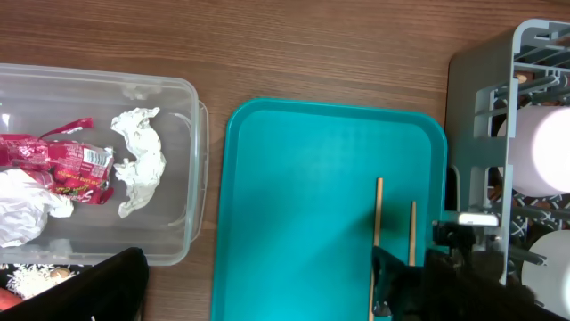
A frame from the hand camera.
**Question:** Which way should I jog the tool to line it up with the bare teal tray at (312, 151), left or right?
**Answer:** Right

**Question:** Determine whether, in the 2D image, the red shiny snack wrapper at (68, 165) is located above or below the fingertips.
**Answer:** Above

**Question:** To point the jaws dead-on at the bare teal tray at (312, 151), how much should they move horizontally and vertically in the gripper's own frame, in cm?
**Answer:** 3.5 cm right, 9.0 cm down

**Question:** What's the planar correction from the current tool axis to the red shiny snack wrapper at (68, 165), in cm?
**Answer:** 26.5 cm left, 8.5 cm down

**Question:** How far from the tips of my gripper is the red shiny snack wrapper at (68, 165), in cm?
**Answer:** 36.6 cm

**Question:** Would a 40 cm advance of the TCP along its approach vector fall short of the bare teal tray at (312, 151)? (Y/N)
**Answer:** N

